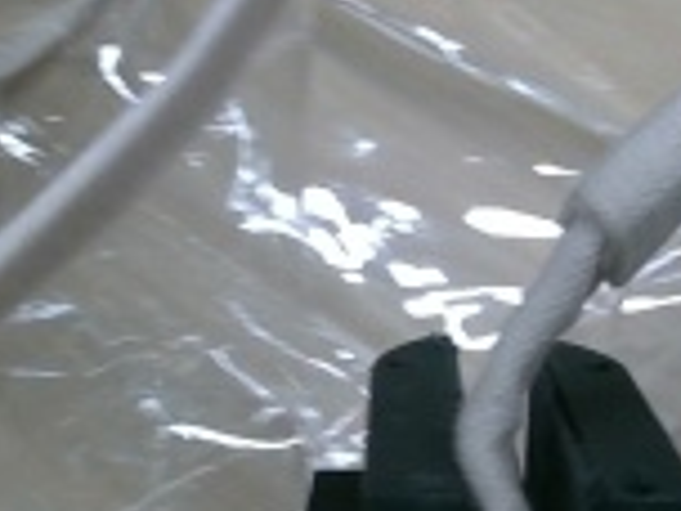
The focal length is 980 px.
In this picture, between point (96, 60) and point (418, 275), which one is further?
point (96, 60)

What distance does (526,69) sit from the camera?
298mm

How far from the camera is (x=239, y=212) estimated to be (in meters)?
0.276

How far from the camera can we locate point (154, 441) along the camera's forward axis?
243mm

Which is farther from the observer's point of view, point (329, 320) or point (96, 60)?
point (96, 60)

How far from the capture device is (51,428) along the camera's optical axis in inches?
9.70

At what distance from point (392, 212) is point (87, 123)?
0.094m

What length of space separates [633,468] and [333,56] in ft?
0.791

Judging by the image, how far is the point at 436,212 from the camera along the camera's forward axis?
273 millimetres

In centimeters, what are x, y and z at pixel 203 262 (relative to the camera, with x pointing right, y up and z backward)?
(-3.6, -0.2, -26.8)

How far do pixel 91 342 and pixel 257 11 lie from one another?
119mm

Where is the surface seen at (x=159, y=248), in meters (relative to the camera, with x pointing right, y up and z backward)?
(-0.049, 0.001, -0.271)

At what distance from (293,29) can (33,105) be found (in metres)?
0.081

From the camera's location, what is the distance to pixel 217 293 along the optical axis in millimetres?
263

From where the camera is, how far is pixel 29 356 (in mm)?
257

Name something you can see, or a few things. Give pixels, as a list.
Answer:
- cord [624, 199]

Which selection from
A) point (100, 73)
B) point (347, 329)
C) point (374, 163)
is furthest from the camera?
point (100, 73)

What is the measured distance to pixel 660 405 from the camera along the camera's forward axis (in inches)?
9.46
